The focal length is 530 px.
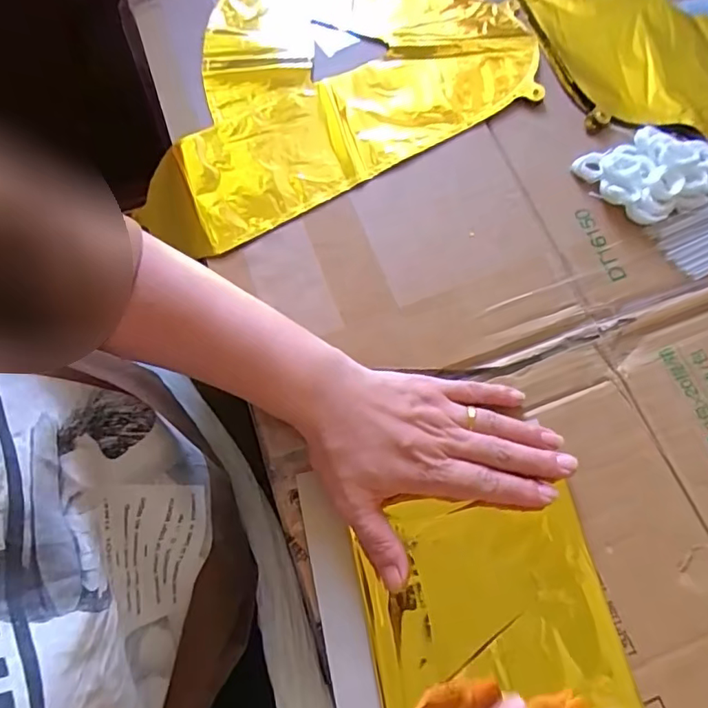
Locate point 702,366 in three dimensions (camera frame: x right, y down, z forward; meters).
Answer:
(0.246, 0.008, 0.367)

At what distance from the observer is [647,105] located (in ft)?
1.453

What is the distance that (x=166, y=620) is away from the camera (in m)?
0.363

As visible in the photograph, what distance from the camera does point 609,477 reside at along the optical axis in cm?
34.1

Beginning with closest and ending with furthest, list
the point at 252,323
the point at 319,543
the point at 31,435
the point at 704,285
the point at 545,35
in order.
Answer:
1. the point at 31,435
2. the point at 252,323
3. the point at 319,543
4. the point at 704,285
5. the point at 545,35

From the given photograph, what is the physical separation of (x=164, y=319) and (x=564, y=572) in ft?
0.912

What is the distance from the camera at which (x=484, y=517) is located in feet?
1.077

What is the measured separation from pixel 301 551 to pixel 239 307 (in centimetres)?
15.7

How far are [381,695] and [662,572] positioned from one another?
0.186m

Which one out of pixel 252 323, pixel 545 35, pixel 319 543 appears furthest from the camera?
pixel 545 35

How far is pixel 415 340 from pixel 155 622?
0.255 metres

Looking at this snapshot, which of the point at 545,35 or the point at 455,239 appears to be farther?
the point at 545,35

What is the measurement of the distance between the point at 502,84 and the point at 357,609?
428 mm

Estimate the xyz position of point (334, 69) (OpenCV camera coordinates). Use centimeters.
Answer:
(-1.7, -25.6, 46.5)

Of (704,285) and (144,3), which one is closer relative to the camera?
(704,285)

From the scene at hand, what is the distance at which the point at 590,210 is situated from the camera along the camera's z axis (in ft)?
1.335

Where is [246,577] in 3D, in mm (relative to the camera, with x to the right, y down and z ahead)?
(-85, 177, 423)

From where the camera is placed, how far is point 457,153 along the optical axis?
42.0cm

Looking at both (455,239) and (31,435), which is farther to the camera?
(455,239)

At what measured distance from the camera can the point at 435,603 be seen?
0.320 meters

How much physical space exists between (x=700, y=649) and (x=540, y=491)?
0.126 m

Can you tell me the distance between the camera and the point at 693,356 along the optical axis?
1.212 ft

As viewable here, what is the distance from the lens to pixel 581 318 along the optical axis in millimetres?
378
